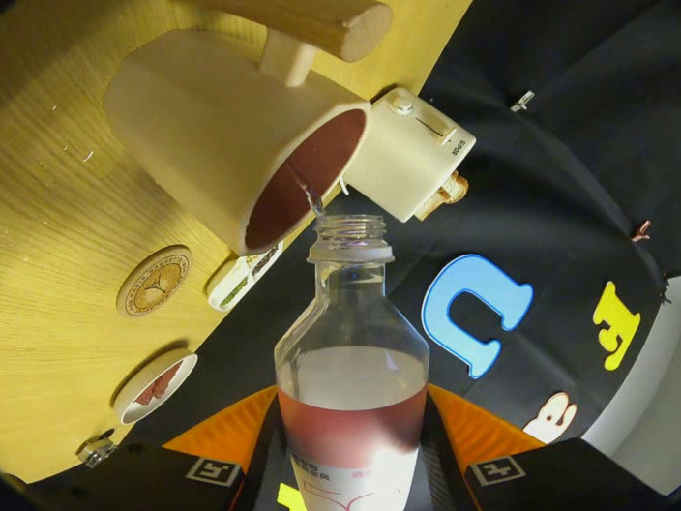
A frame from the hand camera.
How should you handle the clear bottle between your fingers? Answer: Keep it upright and grip it gently but firmly, because it has no cap on and could spill.
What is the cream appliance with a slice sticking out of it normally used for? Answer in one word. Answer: Toasting
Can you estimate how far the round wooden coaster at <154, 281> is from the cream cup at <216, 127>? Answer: 18.3 centimeters
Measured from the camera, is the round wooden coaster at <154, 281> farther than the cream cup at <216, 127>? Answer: yes
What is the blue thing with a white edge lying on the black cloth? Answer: It is a blue letter U.
